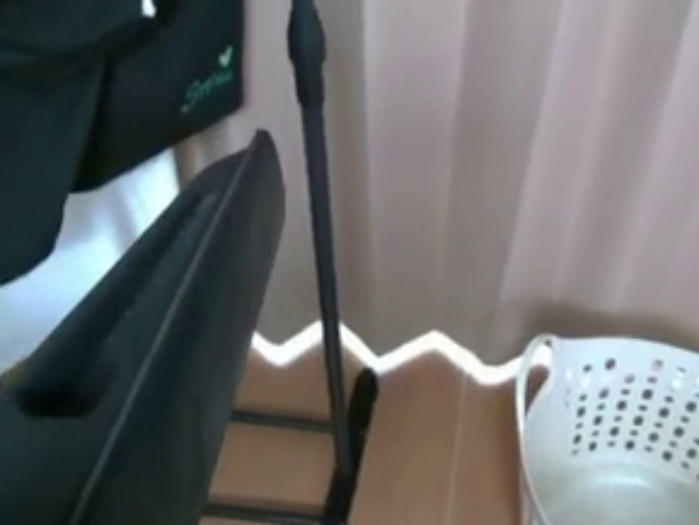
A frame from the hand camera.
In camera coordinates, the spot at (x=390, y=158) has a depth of 110.7 centimetres.
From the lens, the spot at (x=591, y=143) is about 105.8 centimetres away.
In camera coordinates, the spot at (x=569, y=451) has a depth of 122.2 centimetres.
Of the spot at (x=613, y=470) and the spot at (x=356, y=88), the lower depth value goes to the spot at (x=356, y=88).
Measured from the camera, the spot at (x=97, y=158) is 83.5 centimetres away.
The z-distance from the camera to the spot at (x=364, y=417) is 136.7 centimetres.
